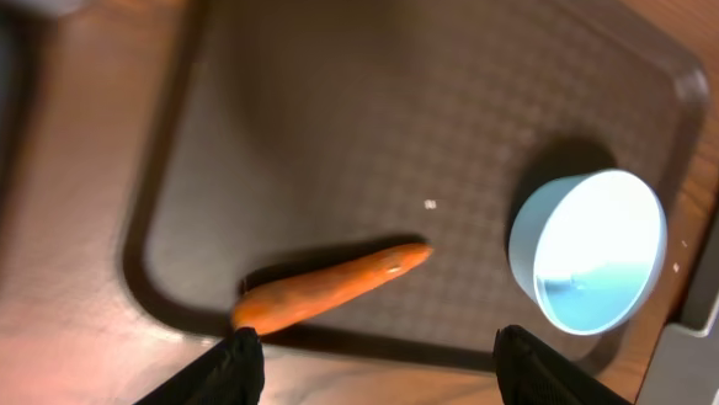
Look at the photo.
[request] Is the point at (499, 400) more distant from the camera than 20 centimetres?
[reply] Yes.
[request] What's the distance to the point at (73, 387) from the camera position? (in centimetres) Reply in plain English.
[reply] The camera is separated from the point at (73, 387) by 23.1 centimetres.
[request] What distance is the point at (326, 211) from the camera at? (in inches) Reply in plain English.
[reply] The camera sees the point at (326, 211) at a depth of 10.1 inches.
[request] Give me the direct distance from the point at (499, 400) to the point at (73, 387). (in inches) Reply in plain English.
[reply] In the real scene, the point at (499, 400) and the point at (73, 387) are separated by 12.2 inches, point to point.
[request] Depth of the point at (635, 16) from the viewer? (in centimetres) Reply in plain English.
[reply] Looking through the camera, the point at (635, 16) is about 30.7 centimetres away.
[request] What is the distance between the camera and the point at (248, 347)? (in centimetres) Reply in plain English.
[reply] The point at (248, 347) has a depth from the camera of 8.7 centimetres.
